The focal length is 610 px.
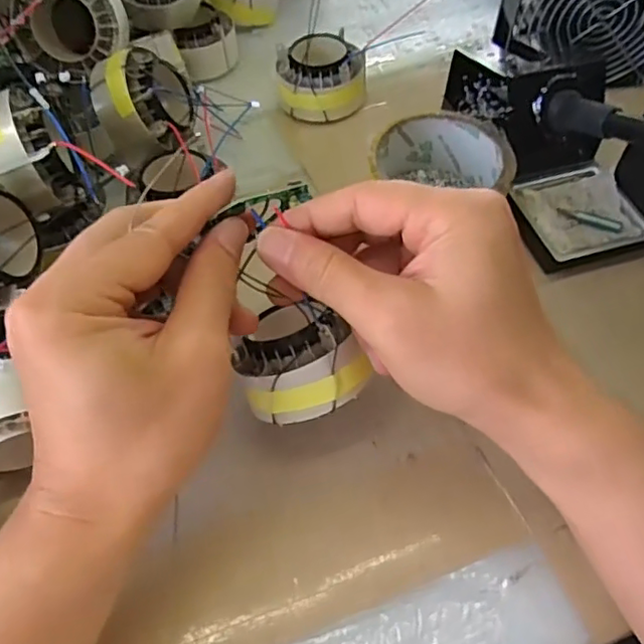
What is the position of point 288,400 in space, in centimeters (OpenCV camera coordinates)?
(-1.5, 3.6, 27.5)

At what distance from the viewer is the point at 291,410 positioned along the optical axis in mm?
277

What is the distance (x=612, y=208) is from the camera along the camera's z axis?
377 millimetres

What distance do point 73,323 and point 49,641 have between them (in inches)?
4.02

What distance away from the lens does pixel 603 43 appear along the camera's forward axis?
43.3 centimetres

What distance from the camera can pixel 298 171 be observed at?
430 mm

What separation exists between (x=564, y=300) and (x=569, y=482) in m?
0.153

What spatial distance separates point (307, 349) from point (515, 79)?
0.699ft

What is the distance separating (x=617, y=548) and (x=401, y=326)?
0.401ft

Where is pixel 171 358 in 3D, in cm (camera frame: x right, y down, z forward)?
(-5.1, 1.2, 20.6)

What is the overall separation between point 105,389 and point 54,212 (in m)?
0.174

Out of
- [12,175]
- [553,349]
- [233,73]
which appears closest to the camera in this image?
[553,349]

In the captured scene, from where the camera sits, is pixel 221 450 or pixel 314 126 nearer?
pixel 221 450

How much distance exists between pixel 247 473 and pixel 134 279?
132mm

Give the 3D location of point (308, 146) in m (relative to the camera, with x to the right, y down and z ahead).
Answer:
(-0.010, -0.128, 0.442)

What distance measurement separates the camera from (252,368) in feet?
0.946

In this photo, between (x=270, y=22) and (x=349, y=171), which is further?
(x=270, y=22)

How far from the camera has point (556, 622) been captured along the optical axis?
0.883 ft

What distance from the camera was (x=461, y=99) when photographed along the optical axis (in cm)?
44.1

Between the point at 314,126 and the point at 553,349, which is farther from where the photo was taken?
the point at 314,126

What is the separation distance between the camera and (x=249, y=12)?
1.709ft

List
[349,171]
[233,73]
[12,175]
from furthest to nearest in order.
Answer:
1. [233,73]
2. [349,171]
3. [12,175]

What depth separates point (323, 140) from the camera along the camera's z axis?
0.444 m
